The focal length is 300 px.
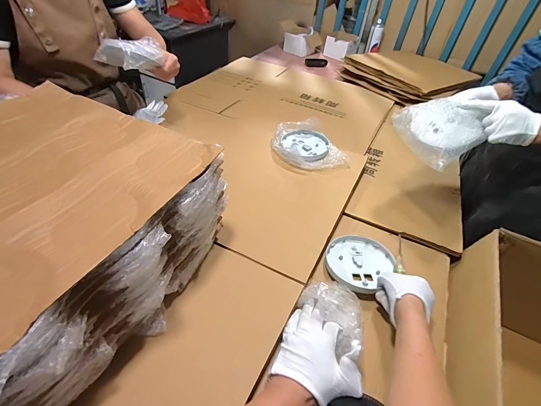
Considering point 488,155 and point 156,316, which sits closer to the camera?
point 156,316

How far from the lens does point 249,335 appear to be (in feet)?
1.669

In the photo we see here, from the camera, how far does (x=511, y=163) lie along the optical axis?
675mm

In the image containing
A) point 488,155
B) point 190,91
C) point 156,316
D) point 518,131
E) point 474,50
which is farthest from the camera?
point 474,50

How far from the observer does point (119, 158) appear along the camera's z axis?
1.495 ft

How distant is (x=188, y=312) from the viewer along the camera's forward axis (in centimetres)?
50.3

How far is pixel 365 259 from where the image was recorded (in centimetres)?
61.3

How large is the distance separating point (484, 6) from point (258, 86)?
1.042 m

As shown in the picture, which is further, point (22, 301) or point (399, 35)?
point (399, 35)

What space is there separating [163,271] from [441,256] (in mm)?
552

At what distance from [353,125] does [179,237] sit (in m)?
0.740

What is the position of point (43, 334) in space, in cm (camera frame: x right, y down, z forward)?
(-22.1, 12.8, 28.7)

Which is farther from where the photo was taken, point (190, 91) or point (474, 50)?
point (474, 50)

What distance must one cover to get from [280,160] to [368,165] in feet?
0.854

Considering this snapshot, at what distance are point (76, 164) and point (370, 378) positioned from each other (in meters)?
0.553

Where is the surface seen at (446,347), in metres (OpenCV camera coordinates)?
(0.295, 0.242, 0.509)

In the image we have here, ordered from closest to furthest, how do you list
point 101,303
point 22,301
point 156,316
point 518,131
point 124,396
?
1. point 22,301
2. point 101,303
3. point 124,396
4. point 156,316
5. point 518,131

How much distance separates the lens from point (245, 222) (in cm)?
64.7

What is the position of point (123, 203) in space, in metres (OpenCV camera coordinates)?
(-0.200, -0.001, 0.397)

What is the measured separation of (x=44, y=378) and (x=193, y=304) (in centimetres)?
22.7

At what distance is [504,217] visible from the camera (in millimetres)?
713

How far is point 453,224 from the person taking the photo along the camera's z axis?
700 mm

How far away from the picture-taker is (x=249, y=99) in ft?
3.488
